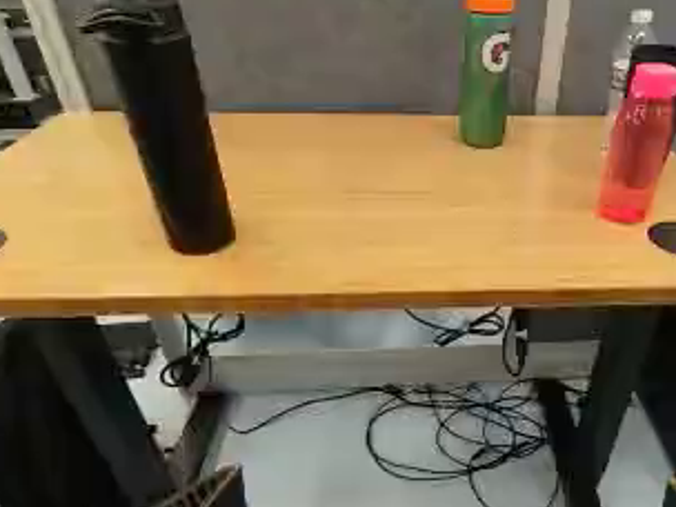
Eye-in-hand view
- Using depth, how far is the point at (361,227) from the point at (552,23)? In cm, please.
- 60.6 cm
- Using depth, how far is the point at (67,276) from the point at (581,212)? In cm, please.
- 58.5 cm
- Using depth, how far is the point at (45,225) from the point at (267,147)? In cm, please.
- 34.3 cm
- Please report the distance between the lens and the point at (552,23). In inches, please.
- 38.8 in
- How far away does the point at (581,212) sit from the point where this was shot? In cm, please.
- 66.7 cm
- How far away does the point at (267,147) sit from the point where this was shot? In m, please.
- 0.934 m
